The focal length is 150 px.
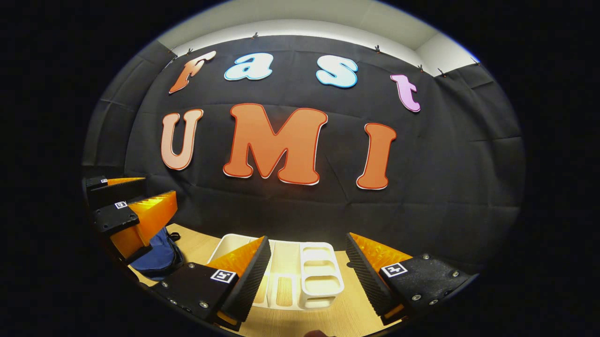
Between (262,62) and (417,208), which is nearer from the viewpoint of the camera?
(262,62)

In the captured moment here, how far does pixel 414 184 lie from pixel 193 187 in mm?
1025

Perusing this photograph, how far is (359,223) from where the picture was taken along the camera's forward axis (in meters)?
0.59

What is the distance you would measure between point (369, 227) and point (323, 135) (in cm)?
50.3

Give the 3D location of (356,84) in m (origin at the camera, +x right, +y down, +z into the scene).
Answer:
(0.233, -0.426, 0.506)

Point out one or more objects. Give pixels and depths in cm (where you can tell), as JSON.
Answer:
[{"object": "blue schoolbag", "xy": [159, 257]}, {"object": "table", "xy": [337, 318]}, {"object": "light wood-grain tabletop", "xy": [197, 245], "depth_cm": 48.6}, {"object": "white bookshelf", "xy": [318, 281], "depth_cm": 27.3}]

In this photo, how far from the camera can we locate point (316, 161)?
532 millimetres

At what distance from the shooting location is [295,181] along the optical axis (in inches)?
21.21

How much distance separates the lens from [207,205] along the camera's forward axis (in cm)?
55.3

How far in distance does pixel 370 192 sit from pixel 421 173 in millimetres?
326

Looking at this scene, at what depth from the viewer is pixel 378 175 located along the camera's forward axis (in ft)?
1.82

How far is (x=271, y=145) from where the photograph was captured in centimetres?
50.8

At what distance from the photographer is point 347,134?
1.718 feet

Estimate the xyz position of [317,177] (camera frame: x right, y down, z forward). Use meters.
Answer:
(0.055, 0.020, 0.540)

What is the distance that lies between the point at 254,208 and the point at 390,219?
24.42 inches

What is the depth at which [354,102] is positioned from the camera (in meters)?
0.51
